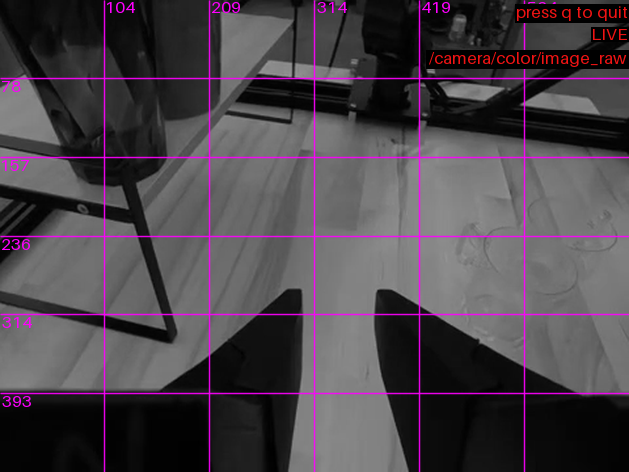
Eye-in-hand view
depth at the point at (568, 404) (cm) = 4.0
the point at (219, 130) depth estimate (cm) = 62.9
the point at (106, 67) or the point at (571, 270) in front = point at (106, 67)
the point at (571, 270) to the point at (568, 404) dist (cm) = 48.1
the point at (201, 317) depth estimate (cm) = 37.6
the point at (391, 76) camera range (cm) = 63.3
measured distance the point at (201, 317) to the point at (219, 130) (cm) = 34.4
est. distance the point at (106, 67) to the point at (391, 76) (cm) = 48.8
